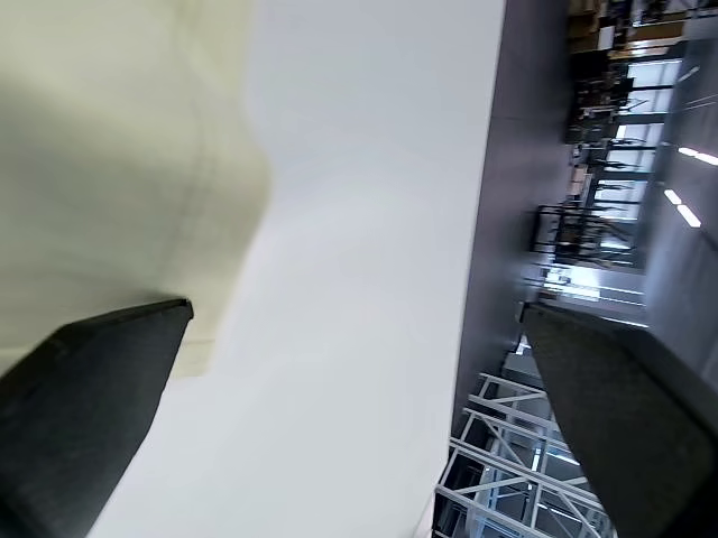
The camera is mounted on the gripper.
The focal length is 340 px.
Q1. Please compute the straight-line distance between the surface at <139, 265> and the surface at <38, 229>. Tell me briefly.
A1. They're about 22 millimetres apart.

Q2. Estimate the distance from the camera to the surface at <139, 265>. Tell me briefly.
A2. Somewhere near 90 millimetres.

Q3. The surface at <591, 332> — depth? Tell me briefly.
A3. That's 68 millimetres.

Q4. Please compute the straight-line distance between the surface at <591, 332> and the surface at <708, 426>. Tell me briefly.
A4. About 25 millimetres.

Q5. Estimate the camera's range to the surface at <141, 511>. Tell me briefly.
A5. Looks like 105 millimetres.

